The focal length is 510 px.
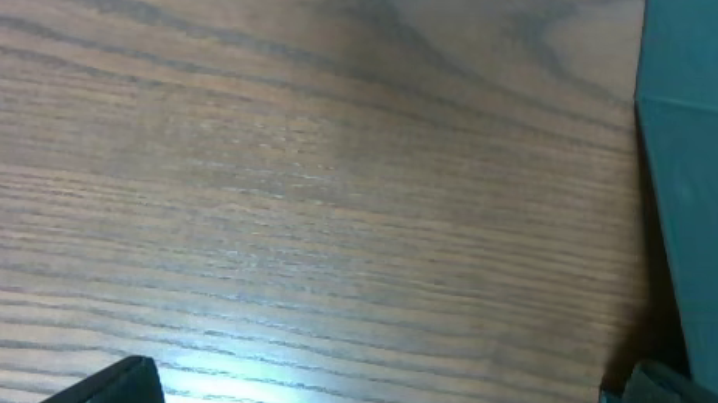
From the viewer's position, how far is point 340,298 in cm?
26.4

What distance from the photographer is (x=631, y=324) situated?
271 millimetres

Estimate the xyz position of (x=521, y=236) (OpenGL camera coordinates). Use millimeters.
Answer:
(89, -19, -270)

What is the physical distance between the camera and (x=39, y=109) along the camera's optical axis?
261 millimetres

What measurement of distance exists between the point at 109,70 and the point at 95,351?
14.2cm

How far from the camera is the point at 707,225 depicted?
23.7 cm

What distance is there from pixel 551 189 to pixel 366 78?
117 mm

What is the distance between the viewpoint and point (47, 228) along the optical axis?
259mm

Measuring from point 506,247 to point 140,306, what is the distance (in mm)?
192

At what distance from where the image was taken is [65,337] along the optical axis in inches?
10.14

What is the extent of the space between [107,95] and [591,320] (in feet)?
0.927

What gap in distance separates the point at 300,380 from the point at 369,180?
4.33 inches

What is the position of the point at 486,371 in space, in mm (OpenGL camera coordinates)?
(69, -91, -266)

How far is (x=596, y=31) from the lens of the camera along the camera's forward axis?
0.276 metres

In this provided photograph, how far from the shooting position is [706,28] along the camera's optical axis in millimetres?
278

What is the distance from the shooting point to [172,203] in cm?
26.2

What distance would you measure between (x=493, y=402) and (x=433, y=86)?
0.174 metres

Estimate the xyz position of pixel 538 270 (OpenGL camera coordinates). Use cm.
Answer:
(9.8, -3.8, -26.9)
